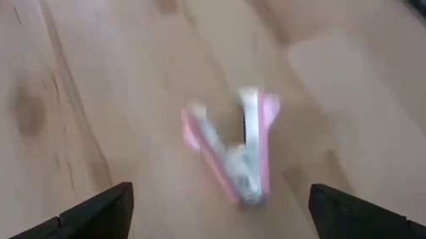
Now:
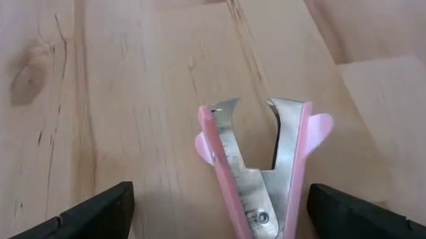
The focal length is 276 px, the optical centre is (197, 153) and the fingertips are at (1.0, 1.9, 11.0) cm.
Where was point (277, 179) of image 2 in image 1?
[249, 149]
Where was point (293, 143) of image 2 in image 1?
[255, 120]
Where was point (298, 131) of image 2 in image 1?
[257, 111]
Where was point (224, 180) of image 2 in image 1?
[210, 159]
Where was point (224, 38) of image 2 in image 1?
[185, 44]
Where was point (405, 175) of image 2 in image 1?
[345, 131]
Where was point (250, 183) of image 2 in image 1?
[231, 158]
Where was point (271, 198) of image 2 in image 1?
[248, 165]
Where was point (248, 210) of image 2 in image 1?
[233, 178]
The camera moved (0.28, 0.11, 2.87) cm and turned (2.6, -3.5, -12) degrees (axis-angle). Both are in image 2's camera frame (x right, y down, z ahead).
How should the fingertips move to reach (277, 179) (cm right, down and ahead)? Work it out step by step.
Match in image 1: (249, 149)
Lens distortion: small
Corrected for the turn = (249, 149) rotated by (-2.6, 3.5, 12) degrees = (265, 174)
Parallax in x = 265 - 277 = -12 px
Pixels from centre = 265 - 197 = 68 px
Depth = (focal length · move right - pixels from centre · move ahead) / parallax = (276 · 0.28 - 68 · 2.87) / (-12) = (77.28 - 195.16) / (-12) = -117.88 / (-12) = 9.8 cm
Right of the camera = (x - centre x) · depth / focal length = (277 - 197) · 9.8 / 276 = 2.8 cm
Down from the camera = (y - centre y) · depth / focal length = (179 - 153) · 9.8 / 276 = 0.9 cm
Offset = (right, down, depth) - fingertips = (2.8, 0.9, 9.8) - (1.0, 1.9, 11.0) = (1.8, -1.0, -1.2) cm
Between the fingers? maybe
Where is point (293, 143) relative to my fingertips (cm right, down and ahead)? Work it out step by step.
Match in image 1: (255, 120)
Lens distortion: small
Corrected for the turn = (255, 120) rotated by (-2.6, 3.5, 12) degrees = (277, 147)
Parallax in x = 277 - 293 = -16 px
Pixels from centre = 277 - 197 = 80 px
Depth = (focal length · move right - pixels from centre · move ahead) / parallax = (276 · 0.28 - 80 · 2.87) / (-16) = (77.28 - 229.6) / (-16) = -152.32 / (-16) = 9.5 cm
Right of the camera = (x - centre x) · depth / focal length = (293 - 197) · 9.5 / 276 = 3.3 cm
Down from the camera = (y - centre y) · depth / focal length = (143 - 153) · 9.5 / 276 = -0.3 cm
Offset = (right, down, depth) - fingertips = (3.3, -0.3, 9.5) - (1.0, 1.9, 11.0) = (2.3, -2.2, -1.5) cm
Between the fingers? no
